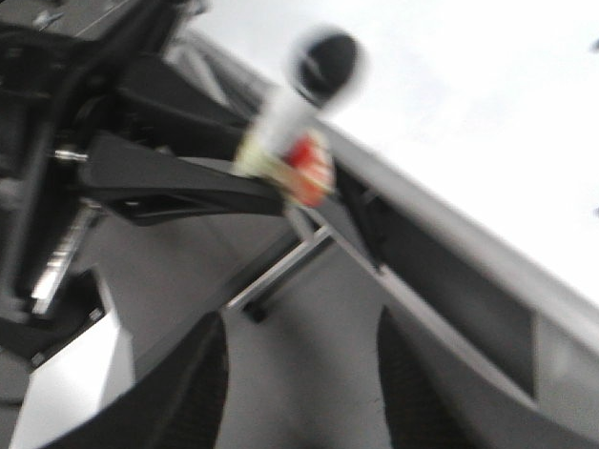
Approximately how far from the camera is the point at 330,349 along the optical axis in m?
1.224

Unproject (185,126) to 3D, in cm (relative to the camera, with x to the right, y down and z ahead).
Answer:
(-4.6, -4.0, 18.9)

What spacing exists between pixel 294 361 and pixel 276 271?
0.292m

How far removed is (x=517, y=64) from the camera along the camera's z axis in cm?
23.6

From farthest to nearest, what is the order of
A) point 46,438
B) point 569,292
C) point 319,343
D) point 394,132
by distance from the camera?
point 319,343
point 46,438
point 394,132
point 569,292

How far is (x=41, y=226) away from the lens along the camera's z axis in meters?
0.177

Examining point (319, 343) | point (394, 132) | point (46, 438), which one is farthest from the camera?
point (319, 343)

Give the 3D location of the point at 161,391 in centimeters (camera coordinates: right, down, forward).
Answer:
(-2.3, 2.8, 7.9)

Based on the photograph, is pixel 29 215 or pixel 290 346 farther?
pixel 290 346

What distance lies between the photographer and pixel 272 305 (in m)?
1.378

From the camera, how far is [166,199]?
0.629 feet

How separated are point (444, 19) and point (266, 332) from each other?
115.8 cm

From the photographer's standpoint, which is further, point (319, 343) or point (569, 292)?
point (319, 343)

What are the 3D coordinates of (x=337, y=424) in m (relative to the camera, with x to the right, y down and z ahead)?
(0.088, 0.468, 1.107)

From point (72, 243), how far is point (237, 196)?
7.2 cm

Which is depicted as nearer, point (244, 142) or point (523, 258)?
point (244, 142)

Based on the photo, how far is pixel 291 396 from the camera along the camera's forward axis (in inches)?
47.03

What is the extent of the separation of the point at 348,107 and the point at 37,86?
0.234 metres

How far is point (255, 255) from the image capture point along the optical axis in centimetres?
139.4

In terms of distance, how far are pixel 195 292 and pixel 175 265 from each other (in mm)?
123

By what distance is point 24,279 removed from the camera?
17.8 cm

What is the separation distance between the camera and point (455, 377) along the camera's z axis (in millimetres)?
82

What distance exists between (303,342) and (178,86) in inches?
45.09
